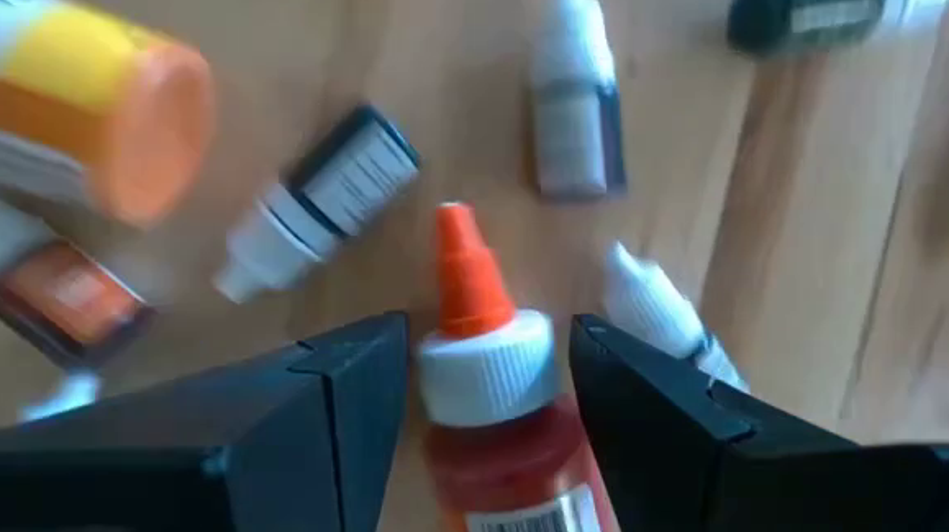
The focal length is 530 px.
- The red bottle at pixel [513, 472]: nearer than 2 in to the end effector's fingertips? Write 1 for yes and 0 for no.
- 1
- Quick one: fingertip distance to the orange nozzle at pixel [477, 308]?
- around 1.2 cm
